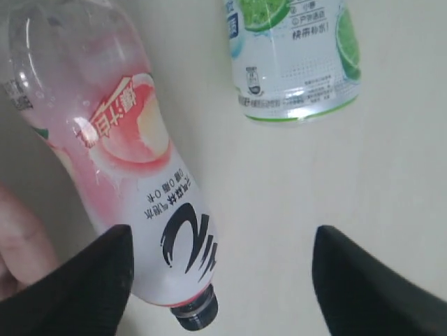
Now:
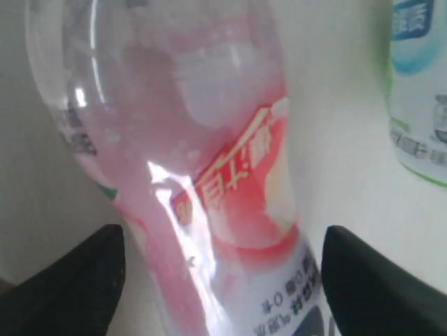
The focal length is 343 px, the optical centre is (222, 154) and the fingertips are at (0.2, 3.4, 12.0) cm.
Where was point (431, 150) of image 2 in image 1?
[251, 100]
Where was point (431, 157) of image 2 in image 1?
[251, 104]
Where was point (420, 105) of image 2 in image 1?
[241, 74]
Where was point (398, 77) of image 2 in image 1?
[232, 61]
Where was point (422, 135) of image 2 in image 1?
[245, 92]
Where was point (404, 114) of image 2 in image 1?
[237, 82]
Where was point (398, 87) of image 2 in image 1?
[233, 67]
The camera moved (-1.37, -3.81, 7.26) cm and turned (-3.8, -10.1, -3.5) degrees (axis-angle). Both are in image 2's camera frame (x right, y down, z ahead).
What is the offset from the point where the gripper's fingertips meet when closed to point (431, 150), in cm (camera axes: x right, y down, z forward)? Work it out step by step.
In image 1: (251, 100)
Lens distortion: small
Without the rotation = (251, 100) rotated by (3.8, 10.1, 3.5) degrees = (318, 78)
Shift in x = 318 - 431 = -113 px
Pixels from centre = 318 - 222 = 96 px
Depth = (focal length × move right - pixels from centre × move ahead) / shift = (343 × (-1.37) - 96 × 7.26) / (-113) = (-469.91 - 696.96) / (-113) = -1166.87 / (-113) = 10.3 cm
Right of the camera = (x - centre x) × depth / focal length = (431 - 222) × 10.3 / 343 = 6.3 cm
Down from the camera = (y - centre y) × depth / focal length = (150 - 154) × 10.3 / 343 = -0.1 cm
From the fingertips = (right, down, depth) - fingertips = (6.3, -0.1, 10.3) - (0.2, 3.4, 12.0) = (6.1, -3.5, -1.7) cm
Would the fingertips close on that exact spot? no
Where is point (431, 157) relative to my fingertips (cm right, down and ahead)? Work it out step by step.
In image 1: (251, 104)
Lens distortion: small
Without the rotation = (251, 104) rotated by (3.8, 10.1, 3.5) degrees = (318, 82)
Shift in x = 318 - 431 = -113 px
Pixels from centre = 318 - 222 = 96 px
Depth = (focal length × move right - pixels from centre × move ahead) / shift = (343 × (-1.37) - 96 × 7.26) / (-113) = (-469.91 - 696.96) / (-113) = -1166.87 / (-113) = 10.3 cm
Right of the camera = (x - centre x) × depth / focal length = (431 - 222) × 10.3 / 343 = 6.3 cm
Down from the camera = (y - centre y) × depth / focal length = (157 - 154) × 10.3 / 343 = 0.1 cm
From the fingertips = (right, down, depth) - fingertips = (6.3, 0.1, 10.3) - (0.2, 3.4, 12.0) = (6.1, -3.3, -1.7) cm
Would the fingertips close on that exact spot? no
